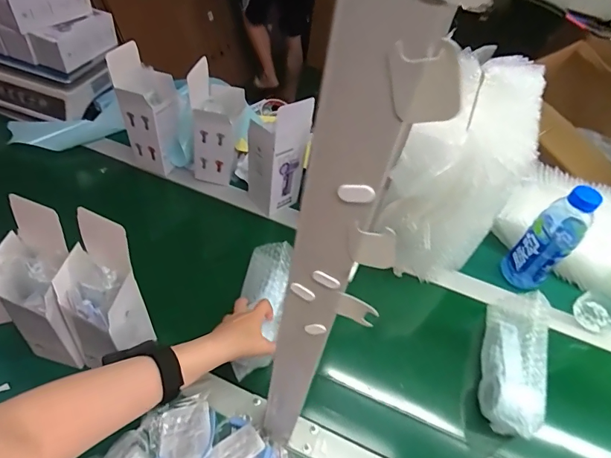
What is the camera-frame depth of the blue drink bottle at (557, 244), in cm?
67.9
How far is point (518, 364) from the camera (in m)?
0.563
